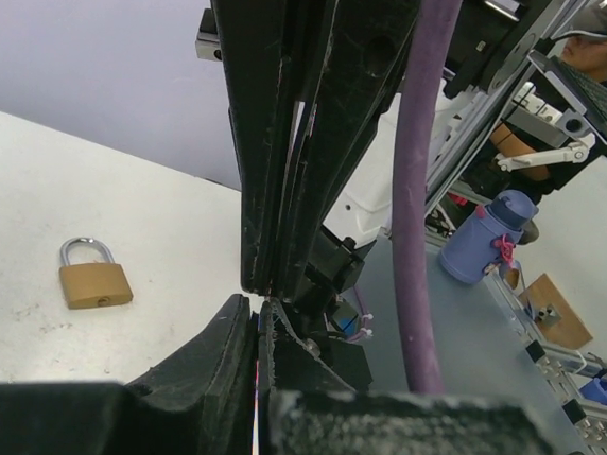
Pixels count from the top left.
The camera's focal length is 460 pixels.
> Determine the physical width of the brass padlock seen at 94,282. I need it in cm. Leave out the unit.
6.5
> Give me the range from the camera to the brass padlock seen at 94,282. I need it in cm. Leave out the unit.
48.8
